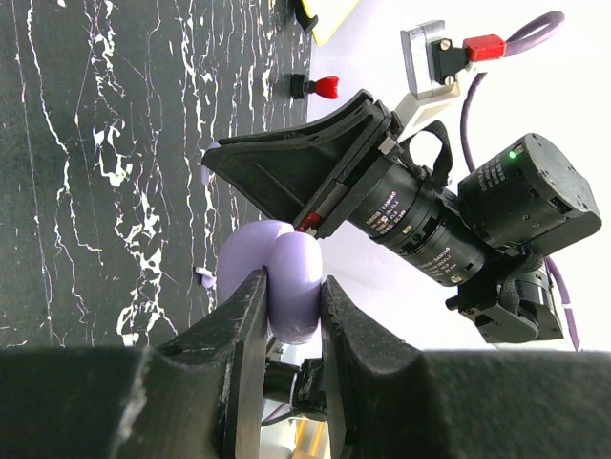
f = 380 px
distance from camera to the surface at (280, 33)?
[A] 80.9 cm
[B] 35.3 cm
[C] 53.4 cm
[C] 53.4 cm
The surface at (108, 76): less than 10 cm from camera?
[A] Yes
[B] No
[B] No
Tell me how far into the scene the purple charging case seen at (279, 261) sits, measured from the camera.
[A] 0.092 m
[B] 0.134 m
[B] 0.134 m
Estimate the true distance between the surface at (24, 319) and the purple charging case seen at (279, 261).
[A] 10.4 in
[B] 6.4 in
[B] 6.4 in
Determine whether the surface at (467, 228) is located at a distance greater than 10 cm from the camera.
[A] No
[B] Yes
[B] Yes
